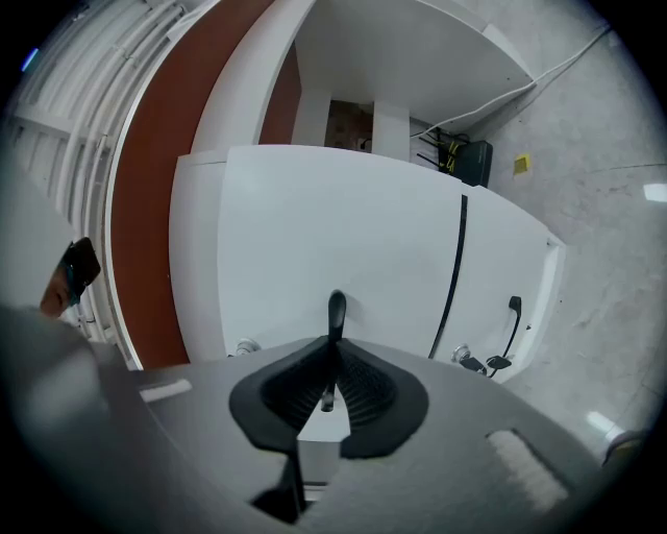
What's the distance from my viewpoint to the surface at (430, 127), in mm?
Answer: about 541 mm
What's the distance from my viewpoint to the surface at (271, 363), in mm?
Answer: about 66 mm
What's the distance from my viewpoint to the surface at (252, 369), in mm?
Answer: about 59 mm
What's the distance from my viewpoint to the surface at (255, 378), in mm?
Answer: about 54 mm
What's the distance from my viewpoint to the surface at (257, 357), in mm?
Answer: about 70 mm
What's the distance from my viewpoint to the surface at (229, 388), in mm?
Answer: about 44 mm
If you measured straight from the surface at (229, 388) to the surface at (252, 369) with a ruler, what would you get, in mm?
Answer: about 15 mm
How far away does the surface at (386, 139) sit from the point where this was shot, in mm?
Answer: about 545 mm
